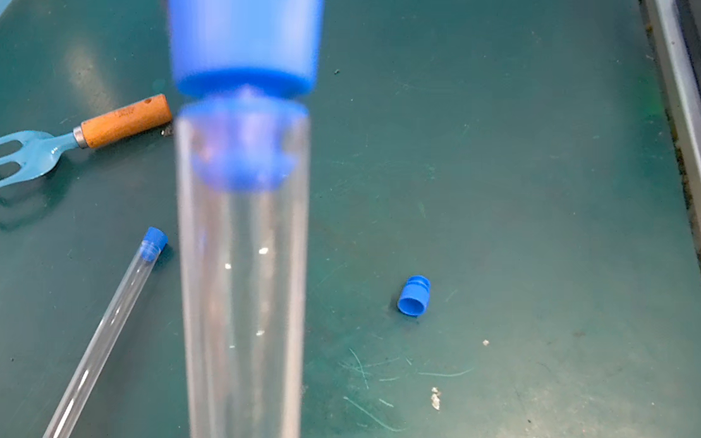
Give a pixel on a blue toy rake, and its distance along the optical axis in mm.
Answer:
(38,154), 326 mm

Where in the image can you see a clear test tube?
(243,357)

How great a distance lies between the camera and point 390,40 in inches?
16.68

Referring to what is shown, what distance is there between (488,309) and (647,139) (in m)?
0.16

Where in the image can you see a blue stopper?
(244, 16)

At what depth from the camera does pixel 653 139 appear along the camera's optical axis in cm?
34.2

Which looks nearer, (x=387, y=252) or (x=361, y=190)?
(x=387, y=252)

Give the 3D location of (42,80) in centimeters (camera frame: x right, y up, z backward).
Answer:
(-32.8, 14.3, -42.4)

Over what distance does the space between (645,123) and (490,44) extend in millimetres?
123

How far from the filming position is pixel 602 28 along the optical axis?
414mm

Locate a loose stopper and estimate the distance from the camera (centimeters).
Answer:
(414, 296), 25.4 centimeters

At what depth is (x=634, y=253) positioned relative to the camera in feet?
0.95

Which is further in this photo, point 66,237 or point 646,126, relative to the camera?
point 646,126

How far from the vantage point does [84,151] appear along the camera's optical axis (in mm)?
355

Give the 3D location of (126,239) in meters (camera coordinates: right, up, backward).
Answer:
(-0.168, -0.013, -0.295)

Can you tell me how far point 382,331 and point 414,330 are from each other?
1.8 centimetres

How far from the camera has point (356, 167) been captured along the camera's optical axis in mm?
334

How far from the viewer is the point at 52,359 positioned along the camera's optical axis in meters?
0.23

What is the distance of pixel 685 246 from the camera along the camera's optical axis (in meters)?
0.29

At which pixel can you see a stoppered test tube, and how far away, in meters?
(102, 343), 0.239 meters

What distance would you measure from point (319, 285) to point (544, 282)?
12.6 cm

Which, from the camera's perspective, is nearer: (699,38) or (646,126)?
(646,126)
